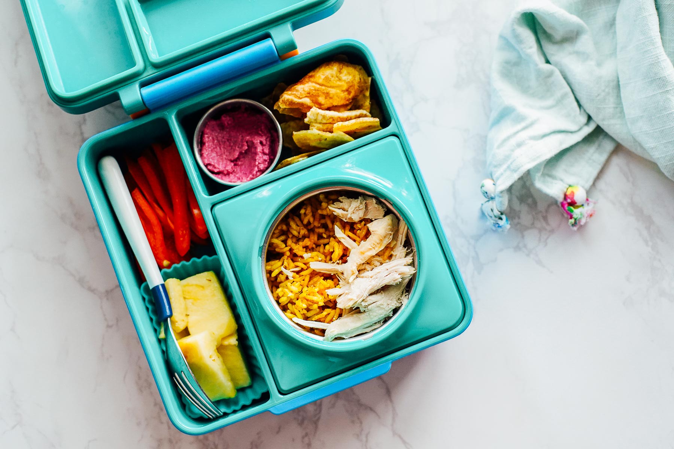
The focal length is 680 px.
[INFO] direct distance the red bell pepper slice at column 176, row 194–the fork at column 153, row 281 (cm): 6.0
[INFO] the red bell pepper slice at column 176, row 194 camera range (cm): 44.6
[INFO] lens-to-plantain chip at column 325, row 87 distance (cm): 42.0
[INFO] the plantain chip at column 325, row 87–the lunchbox latch at column 221, row 69 distance (cm): 6.3
[INFO] the teal silicone baking cup at column 243, row 336 distance from viewpoint (cm): 43.6
[INFO] the small metal cup at column 218, row 113 camera depth (cm): 43.2
[INFO] the lunchbox latch at column 221, row 69 z distance from camera (cm): 40.7
